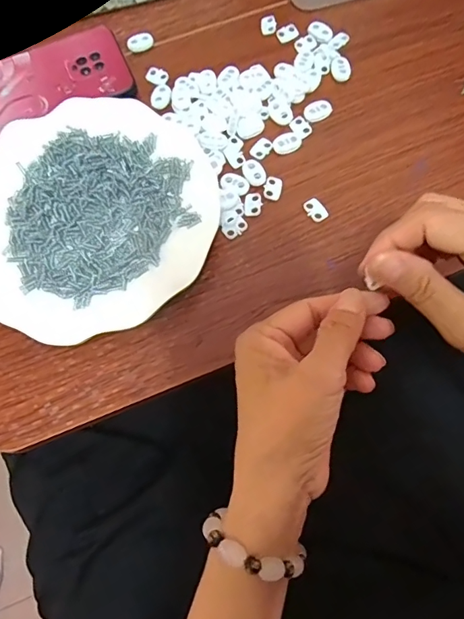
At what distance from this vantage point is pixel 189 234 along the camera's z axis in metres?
0.325

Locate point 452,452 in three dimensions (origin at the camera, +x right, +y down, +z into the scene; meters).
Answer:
(0.186, 0.121, 0.389)

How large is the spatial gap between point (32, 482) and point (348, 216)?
34.8 centimetres

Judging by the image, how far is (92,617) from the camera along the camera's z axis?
14.23 inches

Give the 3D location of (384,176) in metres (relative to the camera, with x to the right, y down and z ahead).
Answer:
(0.117, -0.102, 0.354)

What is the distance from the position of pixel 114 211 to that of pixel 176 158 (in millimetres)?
61

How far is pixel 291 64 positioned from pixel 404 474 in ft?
1.167

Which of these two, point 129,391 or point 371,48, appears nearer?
point 129,391

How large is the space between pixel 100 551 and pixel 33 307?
0.217 metres

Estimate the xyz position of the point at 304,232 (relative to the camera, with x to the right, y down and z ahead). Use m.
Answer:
(0.053, -0.056, 0.340)

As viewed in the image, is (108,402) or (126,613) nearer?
(108,402)

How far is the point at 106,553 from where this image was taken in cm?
38.6

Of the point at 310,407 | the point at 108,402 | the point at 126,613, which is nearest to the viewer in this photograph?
the point at 310,407

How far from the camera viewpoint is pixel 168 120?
36.8 centimetres

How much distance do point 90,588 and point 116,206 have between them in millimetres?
301

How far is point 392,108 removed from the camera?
377 mm

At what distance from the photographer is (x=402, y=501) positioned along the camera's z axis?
15.03 inches

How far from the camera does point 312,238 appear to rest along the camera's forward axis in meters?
0.338

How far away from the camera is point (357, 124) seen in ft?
1.218

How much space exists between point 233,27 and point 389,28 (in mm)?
136

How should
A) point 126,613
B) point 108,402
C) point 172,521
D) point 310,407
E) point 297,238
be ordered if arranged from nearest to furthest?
1. point 310,407
2. point 108,402
3. point 297,238
4. point 126,613
5. point 172,521

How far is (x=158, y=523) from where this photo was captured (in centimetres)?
41.6

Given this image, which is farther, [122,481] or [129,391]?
[122,481]
